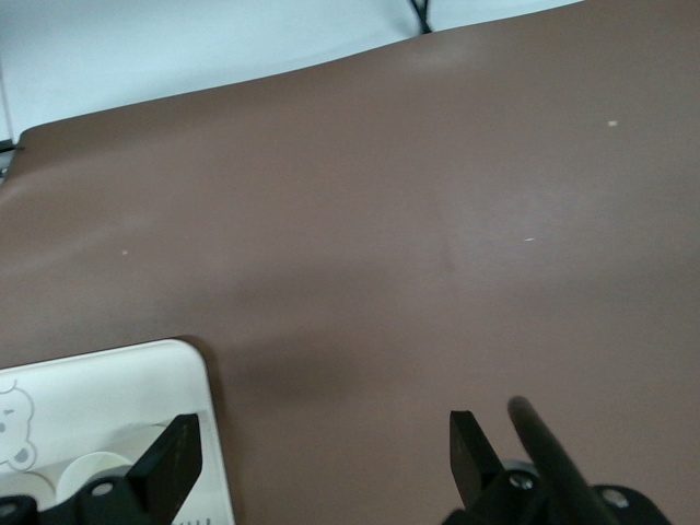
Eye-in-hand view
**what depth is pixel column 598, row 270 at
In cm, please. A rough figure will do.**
Around 38 centimetres

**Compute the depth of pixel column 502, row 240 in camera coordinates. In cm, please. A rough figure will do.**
Around 38 centimetres

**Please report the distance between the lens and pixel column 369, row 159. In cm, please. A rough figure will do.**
Around 39 centimetres

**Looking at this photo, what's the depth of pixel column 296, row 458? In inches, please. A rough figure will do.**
Around 16 inches

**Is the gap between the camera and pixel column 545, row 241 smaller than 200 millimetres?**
No

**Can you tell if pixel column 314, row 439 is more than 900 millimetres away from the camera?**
No

